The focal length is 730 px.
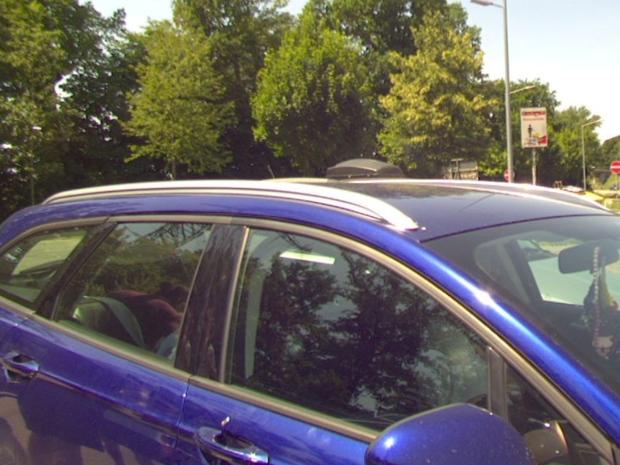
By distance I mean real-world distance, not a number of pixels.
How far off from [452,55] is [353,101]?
11.8 metres

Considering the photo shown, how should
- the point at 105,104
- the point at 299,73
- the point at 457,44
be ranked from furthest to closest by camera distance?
the point at 105,104
the point at 299,73
the point at 457,44

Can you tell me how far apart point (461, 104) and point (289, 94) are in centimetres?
1392

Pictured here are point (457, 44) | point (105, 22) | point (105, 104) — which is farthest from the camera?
point (105, 22)

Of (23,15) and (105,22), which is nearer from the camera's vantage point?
(23,15)

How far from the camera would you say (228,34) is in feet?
156

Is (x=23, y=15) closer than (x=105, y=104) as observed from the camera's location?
Yes

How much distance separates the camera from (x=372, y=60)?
6771 cm

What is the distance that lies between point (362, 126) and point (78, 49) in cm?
1446

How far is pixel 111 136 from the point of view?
39384 millimetres

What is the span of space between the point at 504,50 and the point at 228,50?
2195cm

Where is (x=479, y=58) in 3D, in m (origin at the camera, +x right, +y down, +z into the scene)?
(5.62, -5.56, 23.31)

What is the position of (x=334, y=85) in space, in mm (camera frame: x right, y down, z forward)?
(1221, -6880, 34770)

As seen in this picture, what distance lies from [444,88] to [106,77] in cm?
2245

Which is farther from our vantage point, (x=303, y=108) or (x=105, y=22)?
(x=105, y=22)

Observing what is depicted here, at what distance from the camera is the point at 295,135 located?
3573 cm

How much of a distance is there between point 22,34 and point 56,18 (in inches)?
260

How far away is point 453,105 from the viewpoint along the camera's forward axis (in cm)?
2332

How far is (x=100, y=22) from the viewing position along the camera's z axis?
4407 cm

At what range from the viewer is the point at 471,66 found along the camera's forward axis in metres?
23.6

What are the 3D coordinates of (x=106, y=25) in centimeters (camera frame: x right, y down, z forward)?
(-1187, -1195, 4406)

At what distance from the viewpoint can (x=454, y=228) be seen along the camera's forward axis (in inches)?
97.8

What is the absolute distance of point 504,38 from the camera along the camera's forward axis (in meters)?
26.0
